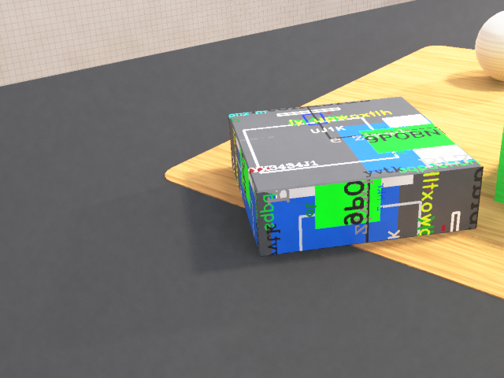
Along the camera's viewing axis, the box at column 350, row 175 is 35.5 centimeters out.
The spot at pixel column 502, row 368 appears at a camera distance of 27.4 centimeters.
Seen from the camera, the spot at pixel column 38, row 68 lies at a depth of 272.4 centimeters.
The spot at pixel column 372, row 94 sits 60.3 centimeters from the camera.
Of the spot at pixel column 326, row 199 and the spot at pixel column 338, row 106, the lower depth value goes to the spot at pixel column 326, row 199.
